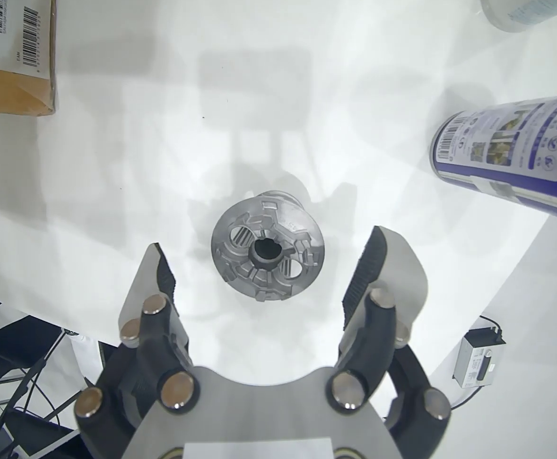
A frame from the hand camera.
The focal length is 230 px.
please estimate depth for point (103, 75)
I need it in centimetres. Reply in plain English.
Measured from the camera, point (103, 75) is 13.9 centimetres away.

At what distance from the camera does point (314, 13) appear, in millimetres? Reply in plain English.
Point (314, 13) lies at roughly 118 millimetres from the camera.

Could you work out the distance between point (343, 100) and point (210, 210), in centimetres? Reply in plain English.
distance from point (343, 100) to point (210, 210) is roughly 11.4 centimetres

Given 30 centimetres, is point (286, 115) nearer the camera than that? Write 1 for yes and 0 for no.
1

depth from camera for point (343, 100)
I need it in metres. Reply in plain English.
Point (343, 100) sits 0.133 metres from the camera.

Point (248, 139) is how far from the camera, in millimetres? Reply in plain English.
From the lens, point (248, 139) is about 146 millimetres away.

